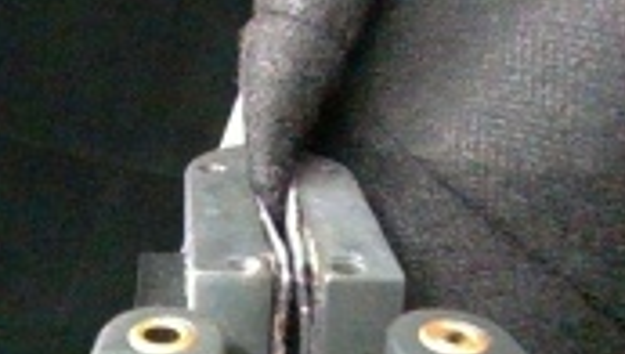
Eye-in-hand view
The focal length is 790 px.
Is the spot at pixel (171, 196) in excess of 400 cm from the lens? Answer yes or no. No.
Could you estimate how far the spot at pixel (182, 92) is from the camera? 137 cm.
For this image, determine the depth of the spot at pixel (186, 157). 143 cm.
What's the distance from my viewpoint to the spot at pixel (19, 193)? 126 cm.
